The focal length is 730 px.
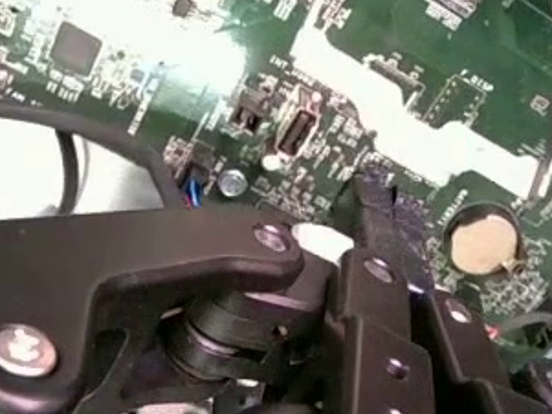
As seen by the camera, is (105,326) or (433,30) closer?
(105,326)

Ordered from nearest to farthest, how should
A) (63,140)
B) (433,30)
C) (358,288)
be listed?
(358,288) < (433,30) < (63,140)

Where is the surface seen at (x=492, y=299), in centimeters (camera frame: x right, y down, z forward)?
(6.8, 2.9, 22.3)

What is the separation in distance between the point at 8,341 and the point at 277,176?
0.139m

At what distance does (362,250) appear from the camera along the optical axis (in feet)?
0.411

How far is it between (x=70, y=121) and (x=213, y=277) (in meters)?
0.106

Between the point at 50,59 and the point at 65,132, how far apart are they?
2.1 cm

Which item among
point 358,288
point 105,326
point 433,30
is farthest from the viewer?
point 433,30

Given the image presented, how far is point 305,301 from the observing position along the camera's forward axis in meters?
0.113

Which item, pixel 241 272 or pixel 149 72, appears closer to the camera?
pixel 241 272

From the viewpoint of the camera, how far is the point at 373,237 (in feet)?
0.457

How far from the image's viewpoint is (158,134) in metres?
0.203

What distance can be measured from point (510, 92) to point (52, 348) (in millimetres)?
152

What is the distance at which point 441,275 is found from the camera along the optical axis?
0.219 metres

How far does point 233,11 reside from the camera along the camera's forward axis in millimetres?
186

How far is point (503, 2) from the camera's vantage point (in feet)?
0.595

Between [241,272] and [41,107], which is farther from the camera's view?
[41,107]

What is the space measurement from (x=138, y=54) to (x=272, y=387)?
0.110m

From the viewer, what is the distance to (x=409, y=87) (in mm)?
193

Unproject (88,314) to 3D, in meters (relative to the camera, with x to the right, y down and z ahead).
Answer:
(-0.021, 0.012, 0.082)

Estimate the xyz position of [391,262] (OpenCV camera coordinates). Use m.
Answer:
(0.021, 0.010, 0.129)

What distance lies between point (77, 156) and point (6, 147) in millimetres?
21

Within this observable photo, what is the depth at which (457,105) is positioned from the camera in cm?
19.4
